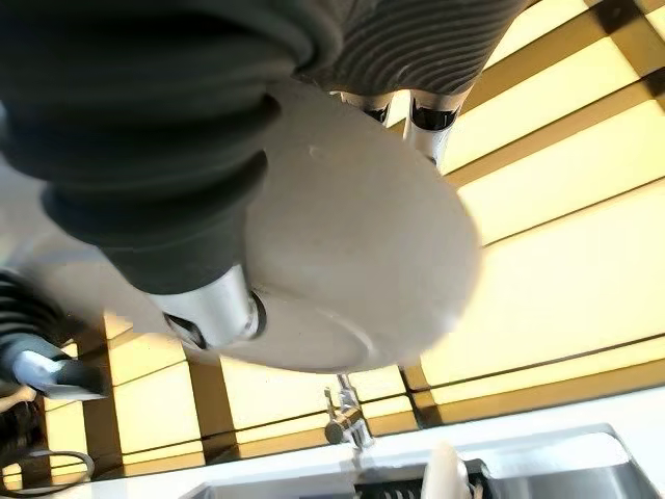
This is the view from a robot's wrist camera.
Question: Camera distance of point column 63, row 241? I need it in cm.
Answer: 13.1 centimeters

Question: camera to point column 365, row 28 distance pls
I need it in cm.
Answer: 7.7 centimeters

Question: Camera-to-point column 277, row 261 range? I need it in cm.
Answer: 9.9 centimeters

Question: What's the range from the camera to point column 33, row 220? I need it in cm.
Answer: 12.8 centimeters

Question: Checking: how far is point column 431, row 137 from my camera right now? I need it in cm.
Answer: 13.0 centimeters

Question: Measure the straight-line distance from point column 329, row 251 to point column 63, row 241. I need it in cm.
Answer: 11.1 centimeters

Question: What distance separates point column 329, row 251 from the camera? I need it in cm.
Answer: 9.8 centimeters

